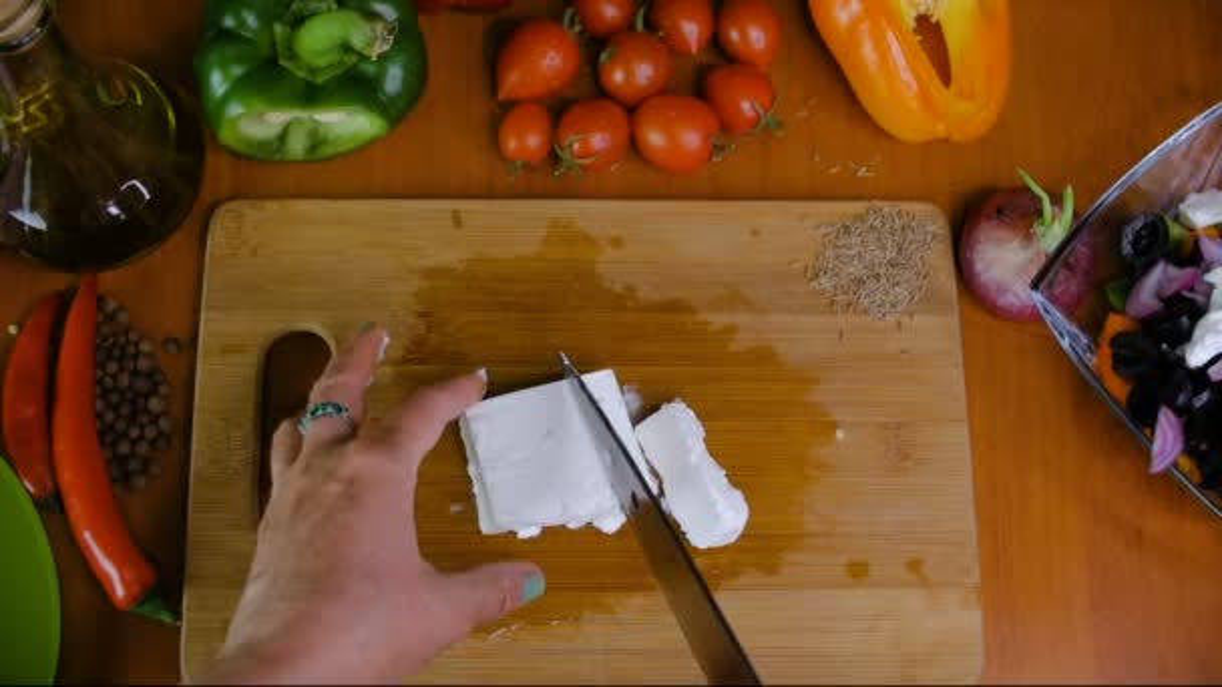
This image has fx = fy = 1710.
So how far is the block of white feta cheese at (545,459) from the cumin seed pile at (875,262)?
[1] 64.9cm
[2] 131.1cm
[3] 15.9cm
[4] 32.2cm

[3] 15.9cm

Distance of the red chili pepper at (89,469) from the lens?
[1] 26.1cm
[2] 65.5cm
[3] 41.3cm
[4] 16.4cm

[2] 65.5cm

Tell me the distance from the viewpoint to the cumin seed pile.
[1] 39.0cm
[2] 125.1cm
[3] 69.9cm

[3] 69.9cm

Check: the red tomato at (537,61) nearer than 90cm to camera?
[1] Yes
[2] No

[1] Yes

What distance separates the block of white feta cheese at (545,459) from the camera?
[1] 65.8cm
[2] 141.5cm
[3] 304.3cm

[1] 65.8cm

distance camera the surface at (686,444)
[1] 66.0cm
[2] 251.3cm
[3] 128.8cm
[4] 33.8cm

[1] 66.0cm

